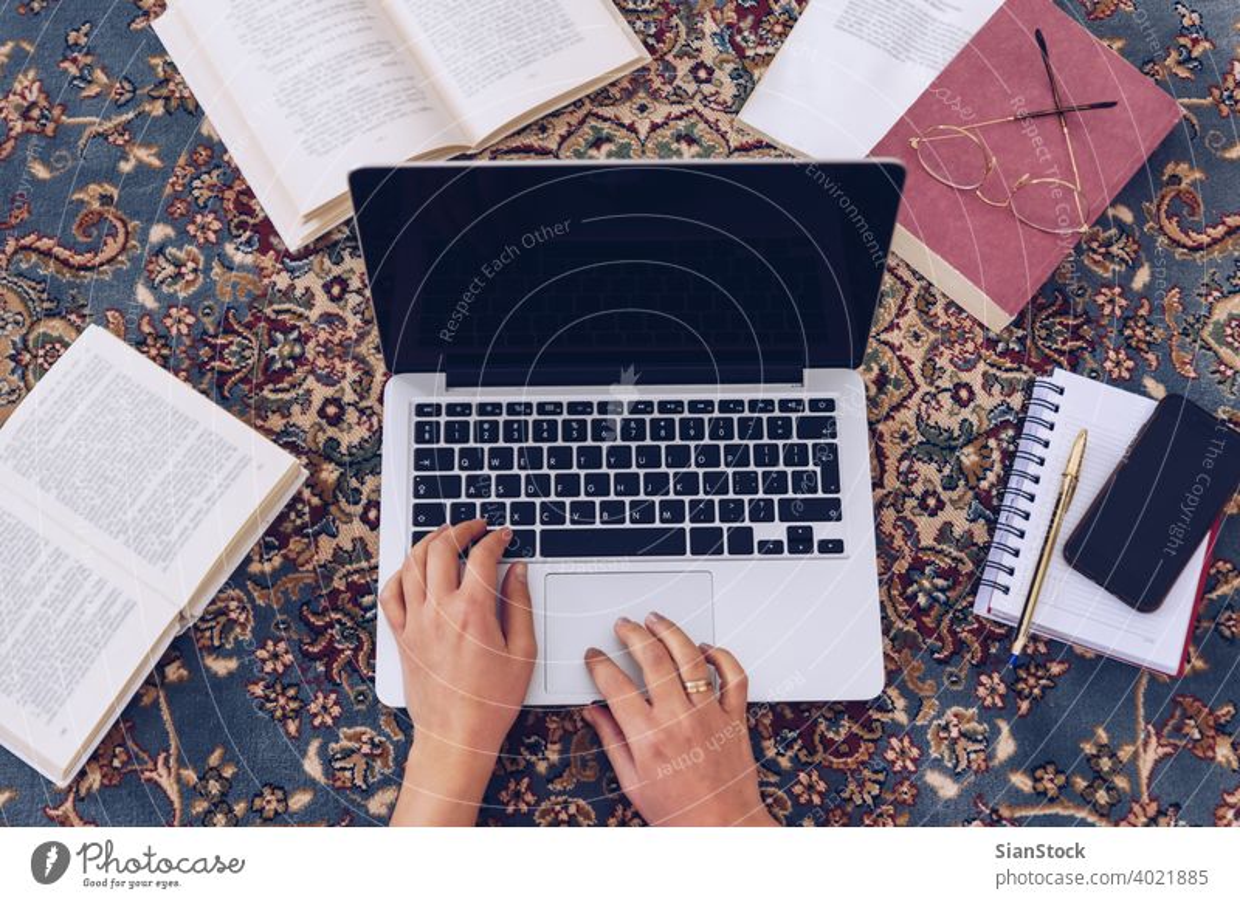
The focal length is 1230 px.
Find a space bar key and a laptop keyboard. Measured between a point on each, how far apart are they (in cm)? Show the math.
Space bar key: at (611, 542), depth: about 75.6 cm
Laptop keyboard: at (633, 476), depth: about 76.3 cm
Gap across the image: about 4.3 cm
Depth gap = 76.3 - 75.6 = 0.7 cm
Distance = sqrt(gap across the image^2 + depth gap^2) = sqrt(4.3^2 + 0.7^2) = 4.4 cm
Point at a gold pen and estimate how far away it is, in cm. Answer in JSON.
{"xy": [1051, 544], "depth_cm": 76.0}
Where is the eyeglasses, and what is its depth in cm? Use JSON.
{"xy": [1028, 191], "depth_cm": 80.5}
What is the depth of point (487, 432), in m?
0.77
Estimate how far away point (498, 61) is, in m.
0.82
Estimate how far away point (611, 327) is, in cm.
75.0
